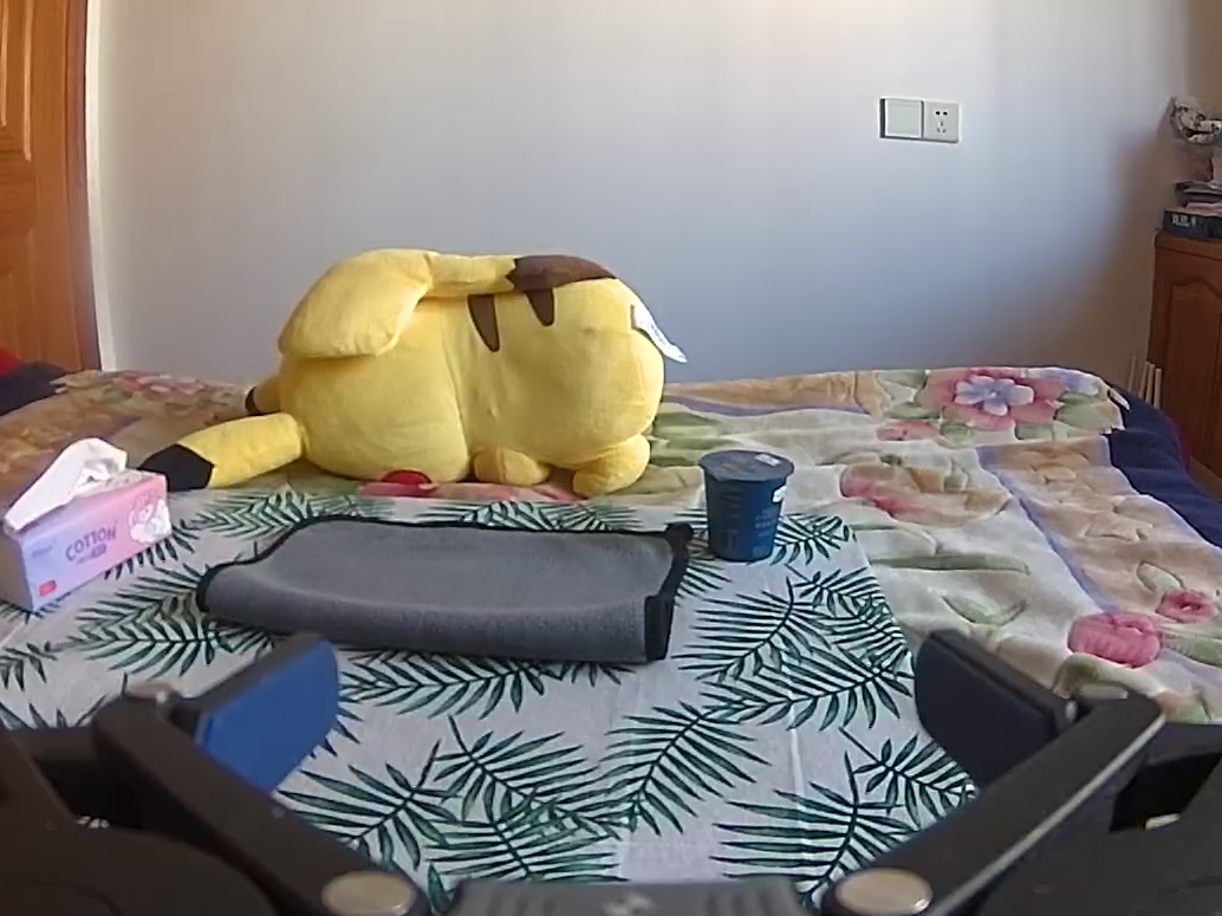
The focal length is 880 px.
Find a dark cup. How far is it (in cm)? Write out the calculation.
Location: (746, 505)
Edges: (746, 449), (746, 563)
Size in the image = 563 − 449 = 114 px
Physical size ≈ 8.2 cm
Depth = focal length × physical size ÷ size in the image = 880 × 8.2 ÷ 114 = 63.3 cm
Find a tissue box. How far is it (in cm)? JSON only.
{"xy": [66, 540], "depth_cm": 51.3}
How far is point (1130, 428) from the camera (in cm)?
94.1
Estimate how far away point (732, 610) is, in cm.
54.9
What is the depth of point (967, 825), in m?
0.063
